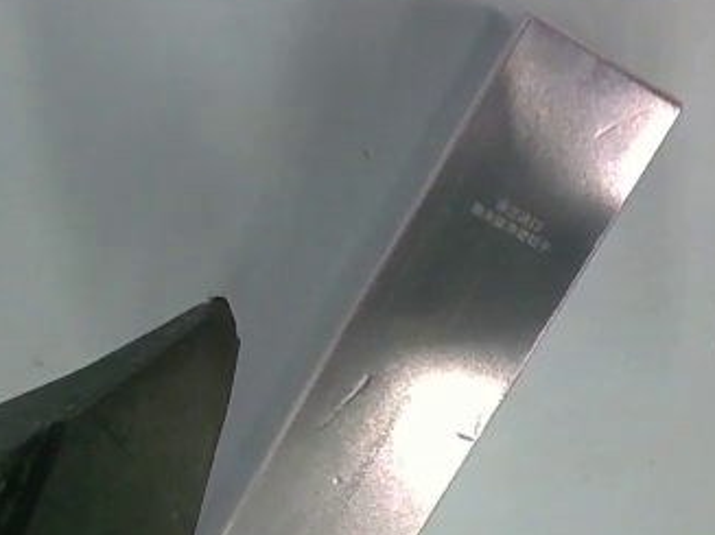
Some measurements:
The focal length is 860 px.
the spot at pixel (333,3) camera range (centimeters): 19.9
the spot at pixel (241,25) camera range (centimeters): 20.2
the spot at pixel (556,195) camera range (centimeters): 16.5
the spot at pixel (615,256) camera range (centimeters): 21.3
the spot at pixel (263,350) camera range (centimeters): 22.3
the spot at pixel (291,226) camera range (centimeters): 21.4
